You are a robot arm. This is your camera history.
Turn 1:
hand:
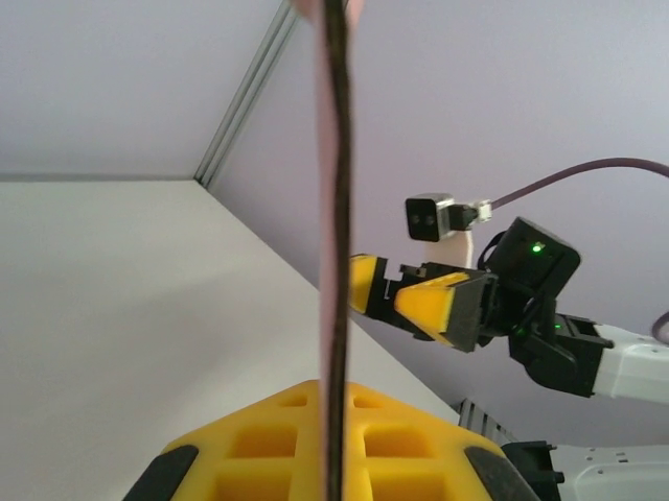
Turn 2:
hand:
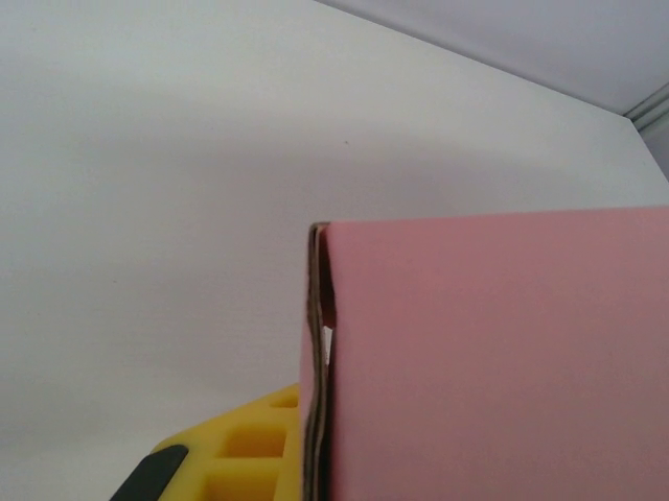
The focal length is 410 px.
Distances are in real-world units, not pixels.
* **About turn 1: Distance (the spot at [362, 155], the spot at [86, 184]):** 47.9 cm
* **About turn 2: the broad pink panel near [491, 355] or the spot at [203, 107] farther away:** the spot at [203, 107]
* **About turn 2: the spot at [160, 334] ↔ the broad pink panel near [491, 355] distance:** 17.2 cm
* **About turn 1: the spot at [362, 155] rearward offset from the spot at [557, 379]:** 41.8 cm
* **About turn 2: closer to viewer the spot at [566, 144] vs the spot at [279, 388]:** the spot at [279, 388]
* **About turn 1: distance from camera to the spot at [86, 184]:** 65.3 cm
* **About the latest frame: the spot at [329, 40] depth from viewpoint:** 35.6 cm
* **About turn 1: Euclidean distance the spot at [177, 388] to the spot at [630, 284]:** 67.0 cm
